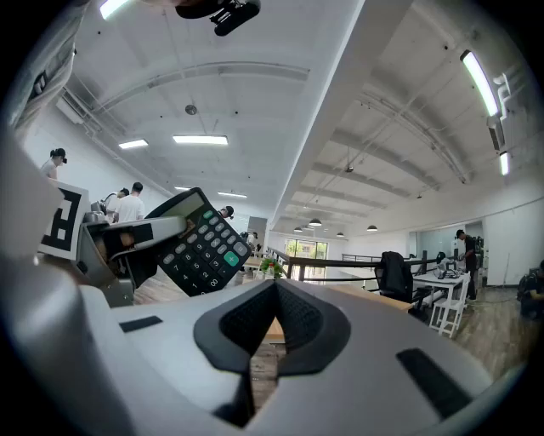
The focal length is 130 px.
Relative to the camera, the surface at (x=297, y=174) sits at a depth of 183 cm.
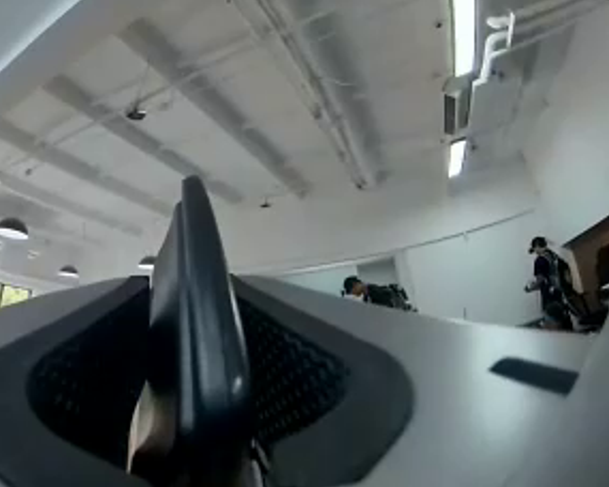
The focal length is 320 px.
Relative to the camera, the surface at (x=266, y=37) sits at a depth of 242 cm.
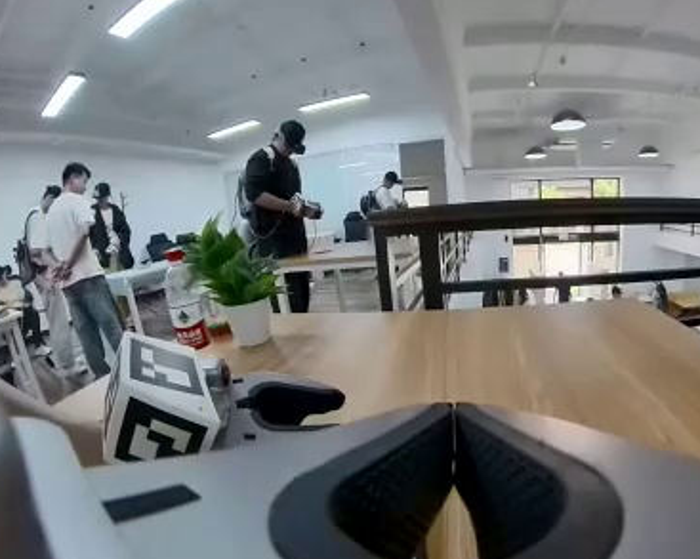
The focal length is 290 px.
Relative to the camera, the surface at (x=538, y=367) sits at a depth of 38 cm.
